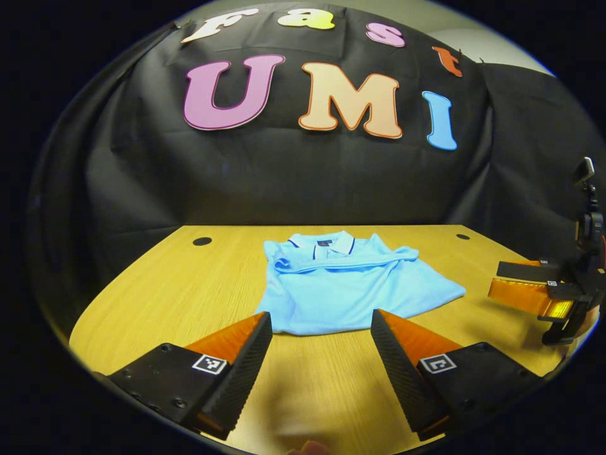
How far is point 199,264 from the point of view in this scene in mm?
375

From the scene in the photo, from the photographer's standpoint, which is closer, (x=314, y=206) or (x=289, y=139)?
(x=289, y=139)

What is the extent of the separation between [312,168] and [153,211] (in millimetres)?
535

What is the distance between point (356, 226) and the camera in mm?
610

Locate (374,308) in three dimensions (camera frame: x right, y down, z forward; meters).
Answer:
(0.100, 0.130, 0.253)

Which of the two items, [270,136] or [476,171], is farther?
[476,171]

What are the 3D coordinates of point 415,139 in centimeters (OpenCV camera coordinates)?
(36.7, -34.0, 54.4)

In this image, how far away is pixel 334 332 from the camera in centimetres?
21.5

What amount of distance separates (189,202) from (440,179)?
858mm

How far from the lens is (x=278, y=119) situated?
496 mm

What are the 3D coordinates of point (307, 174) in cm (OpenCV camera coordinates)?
(1.1, -17.4, 56.2)

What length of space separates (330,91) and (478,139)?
2.272 ft

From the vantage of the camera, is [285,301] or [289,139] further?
[289,139]

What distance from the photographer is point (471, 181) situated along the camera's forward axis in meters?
0.612

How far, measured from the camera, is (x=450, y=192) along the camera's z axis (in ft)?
2.023

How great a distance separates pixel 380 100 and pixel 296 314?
27.03 inches

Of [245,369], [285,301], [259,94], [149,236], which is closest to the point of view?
[245,369]

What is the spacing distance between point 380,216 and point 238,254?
1.492ft

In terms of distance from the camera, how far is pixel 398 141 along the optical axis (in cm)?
54.5

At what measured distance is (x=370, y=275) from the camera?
335mm

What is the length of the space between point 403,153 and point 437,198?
9.32 inches

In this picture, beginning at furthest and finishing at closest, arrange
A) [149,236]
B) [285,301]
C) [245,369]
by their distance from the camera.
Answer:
[149,236]
[285,301]
[245,369]

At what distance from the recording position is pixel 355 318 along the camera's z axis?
0.234 m
